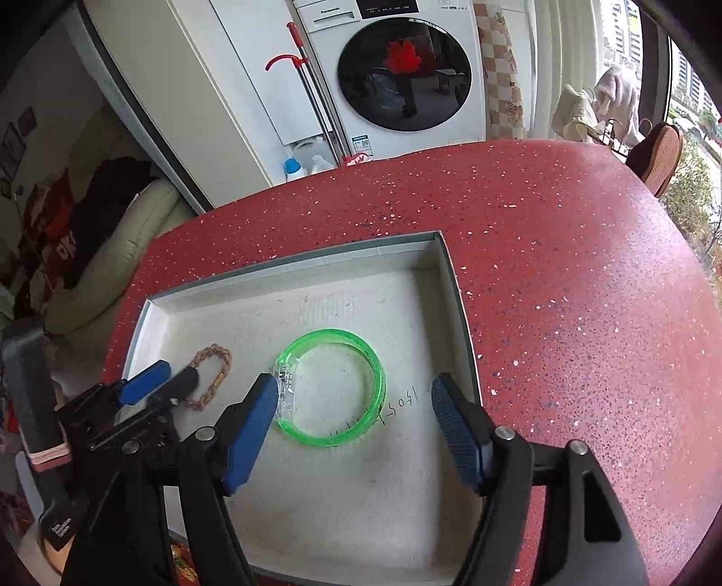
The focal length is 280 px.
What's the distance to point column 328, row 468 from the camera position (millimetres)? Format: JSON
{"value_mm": 150}
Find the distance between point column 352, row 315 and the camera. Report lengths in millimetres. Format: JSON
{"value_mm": 200}
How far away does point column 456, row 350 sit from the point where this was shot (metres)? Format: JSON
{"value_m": 0.156}
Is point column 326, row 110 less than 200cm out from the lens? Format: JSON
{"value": true}
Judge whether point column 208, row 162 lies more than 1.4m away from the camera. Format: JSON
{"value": false}
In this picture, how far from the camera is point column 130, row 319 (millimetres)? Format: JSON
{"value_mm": 301}
